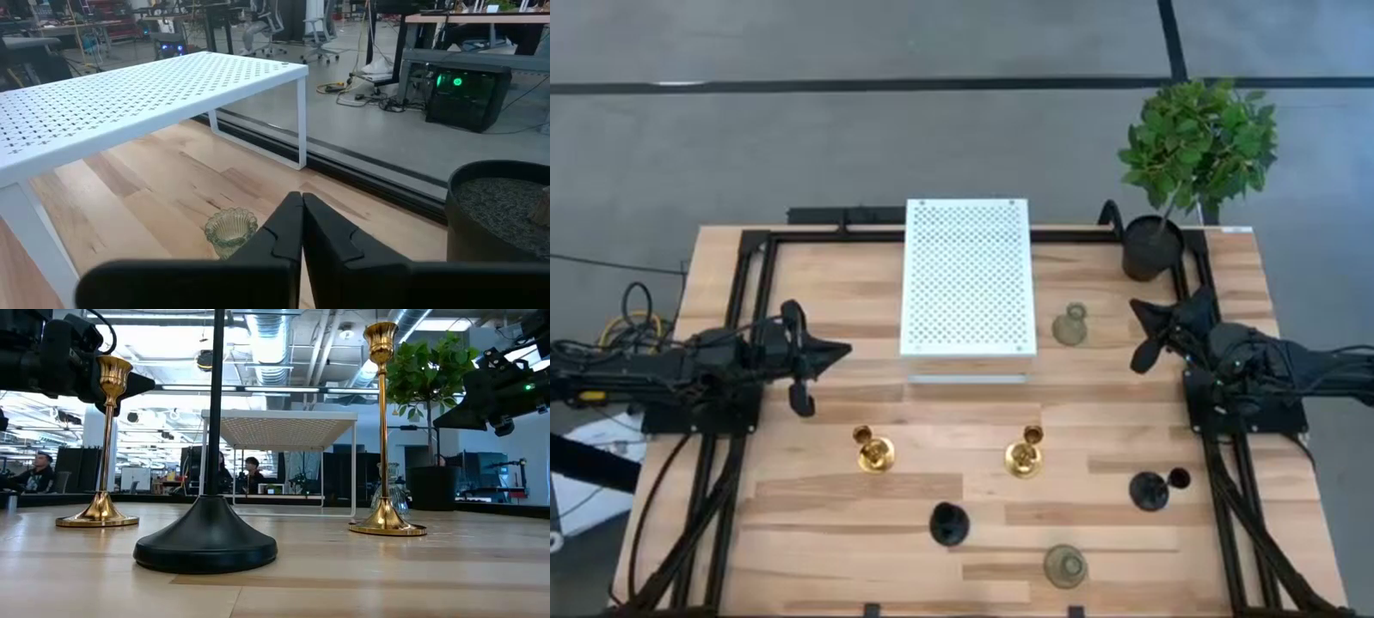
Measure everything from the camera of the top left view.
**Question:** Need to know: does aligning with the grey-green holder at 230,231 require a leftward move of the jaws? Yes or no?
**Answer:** yes

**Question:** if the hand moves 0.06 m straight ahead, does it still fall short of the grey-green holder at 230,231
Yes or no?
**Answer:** yes

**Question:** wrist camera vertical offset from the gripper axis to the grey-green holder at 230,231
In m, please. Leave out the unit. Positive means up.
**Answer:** -0.075

